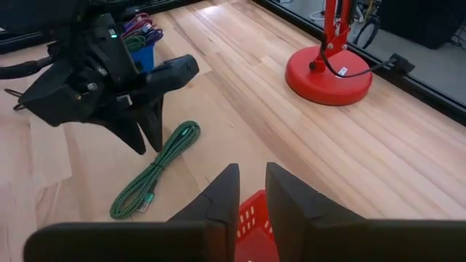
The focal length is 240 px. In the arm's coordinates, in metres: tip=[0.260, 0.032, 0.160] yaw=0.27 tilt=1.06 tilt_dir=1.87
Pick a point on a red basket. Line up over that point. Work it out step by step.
Red basket: pixel (256, 248)
Spot straight below the gripper: (249, 259)
Offset right in the picture ≈ 0.008 m
Offset up in the picture ≈ 0.009 m
Picture right, in the arm's axes = (cos(yaw), sin(yaw)) = (cos(0.27), sin(0.27)) = (0.964, 0.267)
Picture up, in the arm's axes = (-sin(yaw), cos(yaw)) = (-0.267, 0.964)
Move = offset right × picture right + offset up × picture up = 0.008 × (0.964, 0.267) + 0.009 × (-0.267, 0.964) = (0.005, 0.011) m
Target = tip + move = (0.260, 0.032) + (0.005, 0.011) = (0.265, 0.043) m
Length of the move = √(0.005² + 0.011²) = 0.012 m
Lined up before the move (within 0.02 m)? 0.012 < 0.02, so yes
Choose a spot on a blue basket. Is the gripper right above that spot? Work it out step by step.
Blue basket: pixel (143, 55)
Spot straight below the gripper: (249, 259)
Offset right in the picture ≈ -0.176 m
Offset up in the picture ≈ 0.319 m
Picture right, in the arm's axes = (cos(yaw), sin(yaw)) = (cos(0.27), sin(0.27)) = (0.964, 0.267)
Picture up, in the arm's axes = (-sin(yaw), cos(yaw)) = (-0.267, 0.964)
Move = offset right × picture right + offset up × picture up = -0.176 × (0.964, 0.267) + 0.319 × (-0.267, 0.964) = (-0.255, 0.261) m
Target = tip + move = (0.260, 0.032) + (-0.255, 0.261) = (0.005, 0.293) m
Length of the move = √((-0.255)² + 0.261²) = 0.365 m
Lined up (within 0.02 m)? 0.365 ≥ 0.02, so no
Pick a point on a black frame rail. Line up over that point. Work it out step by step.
Black frame rail: pixel (445, 105)
Spot straight below the gripper: (249, 259)
Offset right in the picture ≈ 0.319 m
Offset up in the picture ≈ 0.214 m
Picture right, in the arm's axes = (cos(yaw), sin(yaw)) = (cos(0.27), sin(0.27)) = (0.964, 0.267)
Picture up, in the arm's axes = (-sin(yaw), cos(yaw)) = (-0.267, 0.964)
Move = offset right × picture right + offset up × picture up = 0.319 × (0.964, 0.267) + 0.214 × (-0.267, 0.964) = (0.250, 0.291) m
Target = tip + move = (0.260, 0.032) + (0.250, 0.291) = (0.510, 0.323) m
Length of the move = √(0.250² + 0.291²) = 0.384 m
Lined up before the move (within 0.02 m)? 0.384 ≥ 0.02, so no
